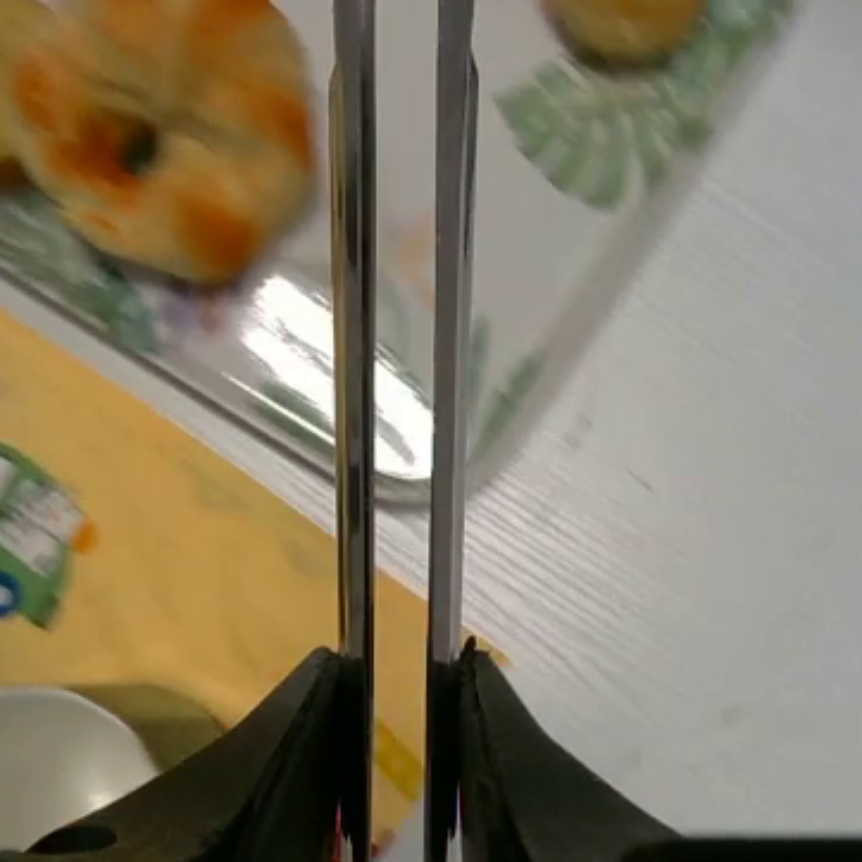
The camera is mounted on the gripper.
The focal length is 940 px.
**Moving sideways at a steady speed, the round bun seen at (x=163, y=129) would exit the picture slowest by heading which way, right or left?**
right

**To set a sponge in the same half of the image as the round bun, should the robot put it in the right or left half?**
left

